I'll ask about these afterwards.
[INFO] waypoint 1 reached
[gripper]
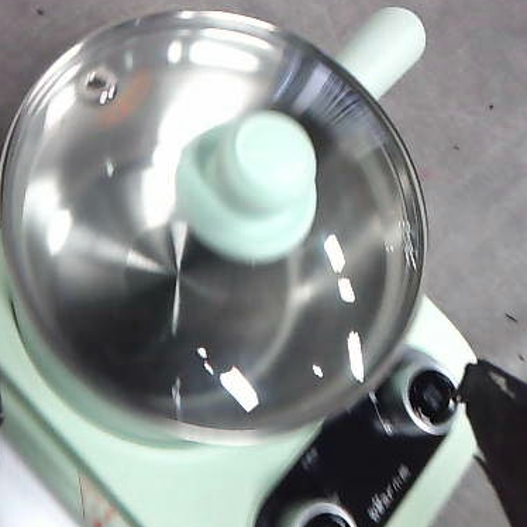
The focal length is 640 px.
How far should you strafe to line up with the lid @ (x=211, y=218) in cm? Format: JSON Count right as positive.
{"right_cm": -0.8}
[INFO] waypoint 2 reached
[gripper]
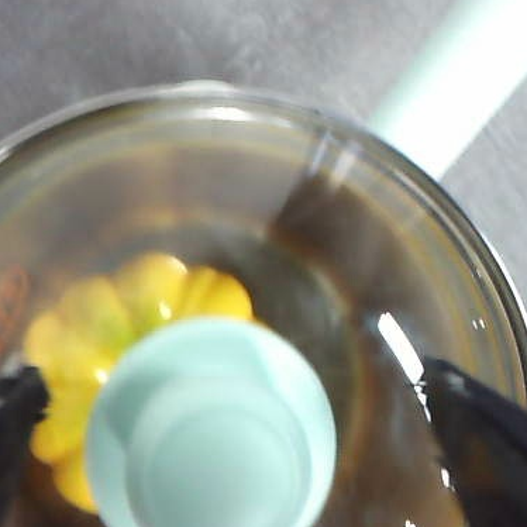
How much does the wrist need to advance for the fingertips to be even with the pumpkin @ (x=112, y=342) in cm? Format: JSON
{"value_cm": 2.7}
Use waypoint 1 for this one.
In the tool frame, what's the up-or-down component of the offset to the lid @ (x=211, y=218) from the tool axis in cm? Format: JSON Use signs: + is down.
{"down_cm": -0.5}
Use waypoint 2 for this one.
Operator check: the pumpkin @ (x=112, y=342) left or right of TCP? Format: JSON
{"value": "left"}
